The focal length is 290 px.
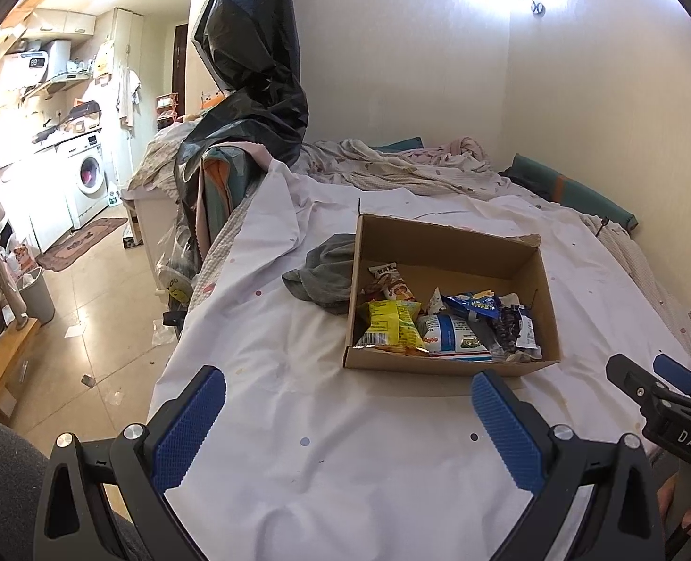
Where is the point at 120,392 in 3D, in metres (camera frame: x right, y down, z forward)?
(-0.783, 0.384, 0.725)

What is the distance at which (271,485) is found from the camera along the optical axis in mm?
226

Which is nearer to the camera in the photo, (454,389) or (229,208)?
(454,389)

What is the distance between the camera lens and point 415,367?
32.7cm

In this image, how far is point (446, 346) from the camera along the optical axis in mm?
329

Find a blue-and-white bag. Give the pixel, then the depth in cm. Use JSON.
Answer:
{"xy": [447, 335], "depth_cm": 33.2}

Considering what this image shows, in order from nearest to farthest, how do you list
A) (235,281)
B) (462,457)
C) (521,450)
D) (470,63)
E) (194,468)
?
(521,450), (194,468), (462,457), (235,281), (470,63)

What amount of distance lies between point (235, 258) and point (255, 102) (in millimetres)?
632

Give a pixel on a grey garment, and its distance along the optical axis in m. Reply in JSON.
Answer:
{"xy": [326, 276], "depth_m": 0.479}

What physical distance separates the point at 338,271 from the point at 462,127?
1758 millimetres

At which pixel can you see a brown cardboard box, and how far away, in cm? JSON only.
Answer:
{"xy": [445, 250], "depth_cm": 41.7}

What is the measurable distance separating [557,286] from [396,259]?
40.7 centimetres

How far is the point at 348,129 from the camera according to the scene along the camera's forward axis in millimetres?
1642

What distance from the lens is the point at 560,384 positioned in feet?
1.105

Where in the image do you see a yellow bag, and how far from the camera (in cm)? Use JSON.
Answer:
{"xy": [390, 321], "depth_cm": 32.2}

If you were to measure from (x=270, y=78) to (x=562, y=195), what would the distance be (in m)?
1.440

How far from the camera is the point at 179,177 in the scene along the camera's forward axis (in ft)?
2.131

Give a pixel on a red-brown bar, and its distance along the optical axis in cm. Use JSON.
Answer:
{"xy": [390, 283], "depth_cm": 42.1}

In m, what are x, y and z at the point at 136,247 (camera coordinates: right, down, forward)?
(-1.322, -0.216, 1.482)

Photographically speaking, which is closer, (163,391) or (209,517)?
(209,517)

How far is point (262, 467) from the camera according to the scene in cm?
24.0

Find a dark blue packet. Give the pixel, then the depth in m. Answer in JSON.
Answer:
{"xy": [473, 303], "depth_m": 0.331}

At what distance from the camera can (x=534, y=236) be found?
1.316ft
